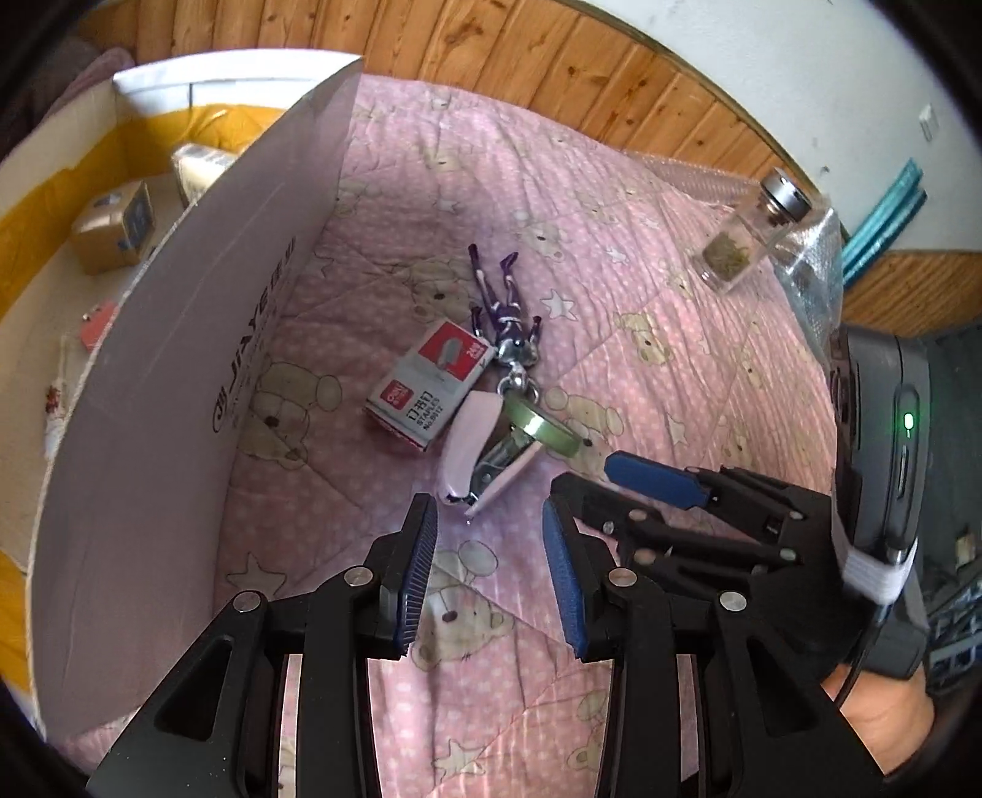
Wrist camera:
Trimming the picture from its right side, which would disappear sooner: the jar or the pink stapler?
The jar
If the jar were moved to the other side of the pink stapler, which way would it travel in the picture, right or left?
Left
Flicking between left and right images of a stereo camera here, which would appear to jump less: the pink stapler or the jar?
The jar
